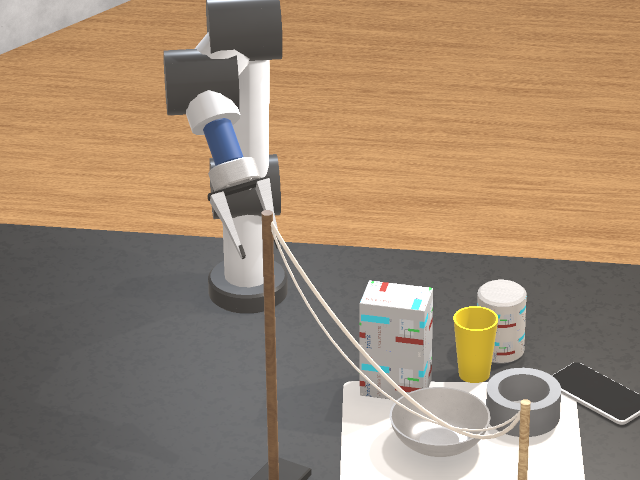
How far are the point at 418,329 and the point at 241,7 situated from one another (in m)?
0.535

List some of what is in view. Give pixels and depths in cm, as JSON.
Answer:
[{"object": "bowl", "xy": [447, 409], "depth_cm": 357.7}, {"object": "box", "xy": [396, 337], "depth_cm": 357.2}]

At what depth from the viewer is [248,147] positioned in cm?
367.5

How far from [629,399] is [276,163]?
0.652 m

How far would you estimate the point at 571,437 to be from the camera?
139.62 inches

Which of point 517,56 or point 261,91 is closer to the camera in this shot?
point 261,91

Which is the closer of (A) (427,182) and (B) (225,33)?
(B) (225,33)

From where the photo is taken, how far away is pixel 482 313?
3663mm

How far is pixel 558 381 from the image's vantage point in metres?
3.655

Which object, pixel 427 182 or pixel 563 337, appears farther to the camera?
pixel 427 182

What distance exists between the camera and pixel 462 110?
5.812m

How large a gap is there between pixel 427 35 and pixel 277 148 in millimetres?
689

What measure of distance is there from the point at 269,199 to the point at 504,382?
45.1 centimetres

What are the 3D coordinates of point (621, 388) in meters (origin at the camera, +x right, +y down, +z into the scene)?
(0.451, 0.222, 3.637)

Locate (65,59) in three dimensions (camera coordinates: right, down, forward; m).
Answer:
(-0.635, -0.450, 6.063)

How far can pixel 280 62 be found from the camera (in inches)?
237.65

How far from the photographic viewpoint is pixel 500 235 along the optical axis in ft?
17.447

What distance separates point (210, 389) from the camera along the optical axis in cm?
366.4
